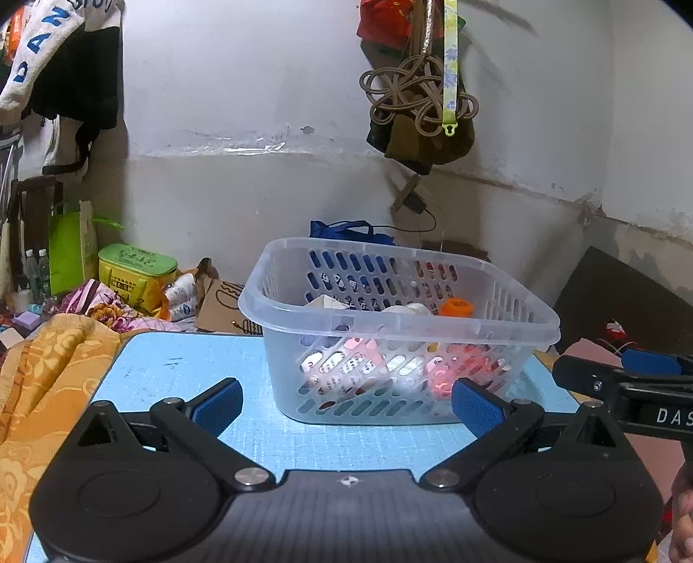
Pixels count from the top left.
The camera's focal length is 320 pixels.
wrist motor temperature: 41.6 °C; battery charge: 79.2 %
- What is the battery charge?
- The battery charge is 79.2 %.
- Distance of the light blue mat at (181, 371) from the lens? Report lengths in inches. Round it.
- 13 inches.
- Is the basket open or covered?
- The basket is open at the top, with no lid on it.
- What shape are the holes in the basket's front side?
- They are slanted, elongated slots.
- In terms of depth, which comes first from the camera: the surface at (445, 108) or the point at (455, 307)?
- The point at (455, 307).
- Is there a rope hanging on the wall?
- Yes, a coiled brown rope is hanging there.
